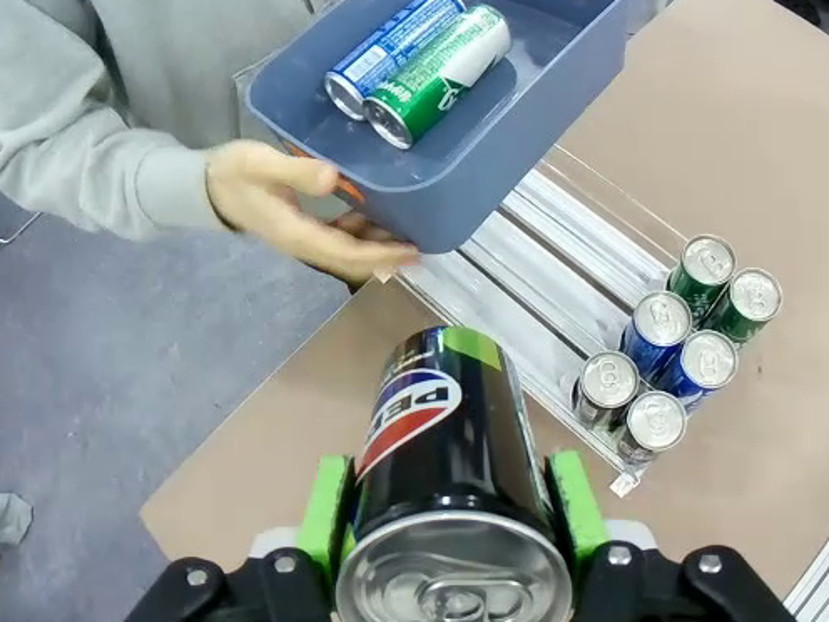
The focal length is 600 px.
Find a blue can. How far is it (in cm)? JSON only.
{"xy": [661, 325], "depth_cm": 50.1}
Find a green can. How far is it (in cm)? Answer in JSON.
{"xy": [702, 275], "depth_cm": 51.4}
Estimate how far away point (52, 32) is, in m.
0.39
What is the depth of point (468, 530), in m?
0.11
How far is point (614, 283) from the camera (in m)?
0.67
